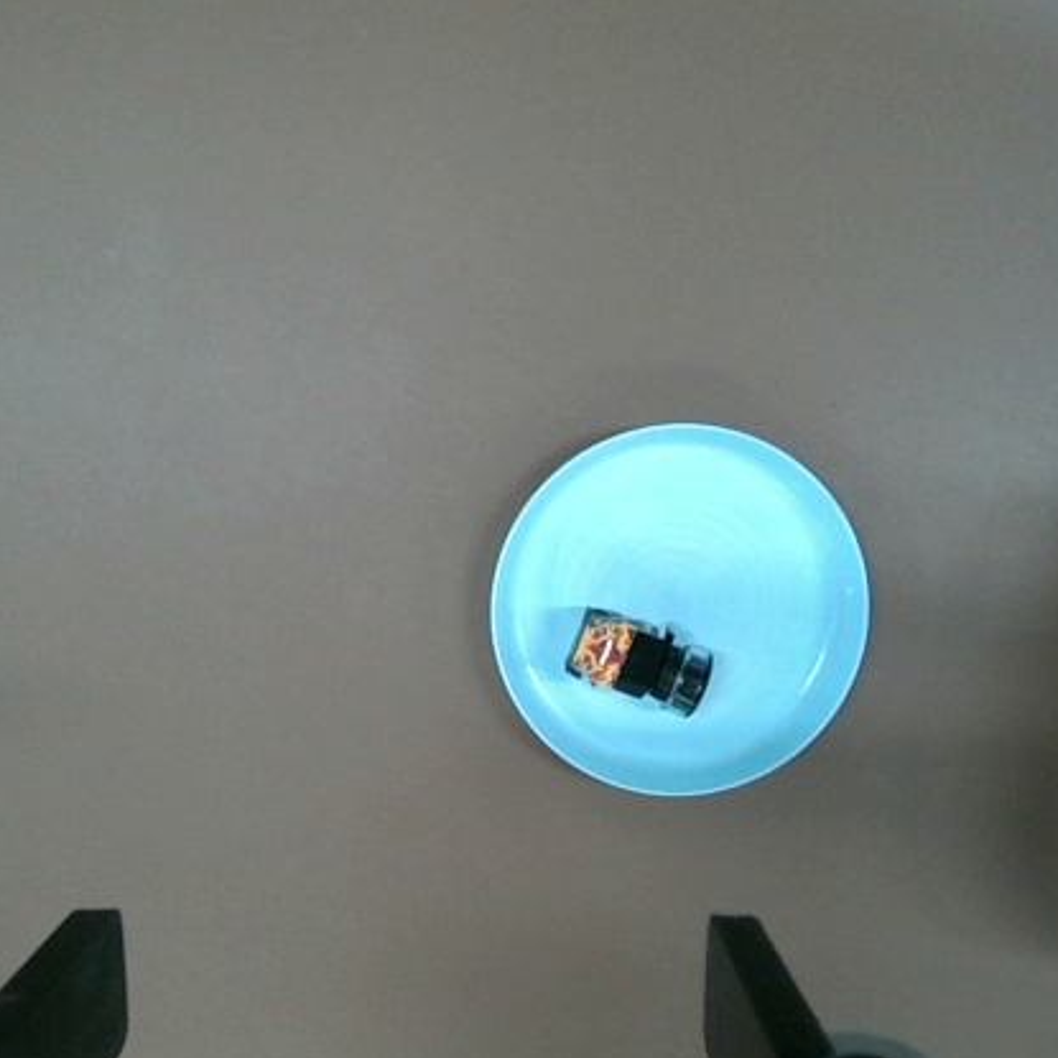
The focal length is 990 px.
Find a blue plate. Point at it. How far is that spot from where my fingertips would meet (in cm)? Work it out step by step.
Where the fingertips would meet: pixel (415, 968), depth ≈ 16.4 cm
Blue plate: pixel (687, 526), depth ≈ 49.7 cm
Forward = object depth - fingertip depth = 49.7 - 16.4 = 33.3 cm
Right of the fingertips ≈ 11.6 cm
Down from the fingertips ≈ -9.7 cm
Total distance = √(forward² + right² + down²) = √(33.3² + 11.6² + (-9.7)²) = 36.6 cm
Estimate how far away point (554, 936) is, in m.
0.53
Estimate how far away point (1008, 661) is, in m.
0.50
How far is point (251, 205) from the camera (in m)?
0.49
